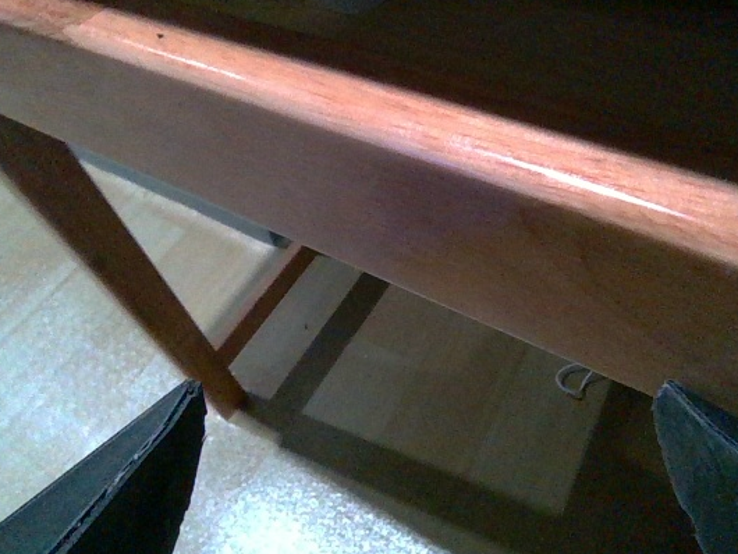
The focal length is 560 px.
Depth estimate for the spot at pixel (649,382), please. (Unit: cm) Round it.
Maybe 10 cm.

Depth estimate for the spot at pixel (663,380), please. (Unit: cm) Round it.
Maybe 10 cm.

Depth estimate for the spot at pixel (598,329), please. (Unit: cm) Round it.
Maybe 10 cm.

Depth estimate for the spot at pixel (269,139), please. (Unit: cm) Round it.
Maybe 11 cm.

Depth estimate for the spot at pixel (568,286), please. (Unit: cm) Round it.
Maybe 9 cm.

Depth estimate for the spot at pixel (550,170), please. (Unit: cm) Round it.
Maybe 8 cm.

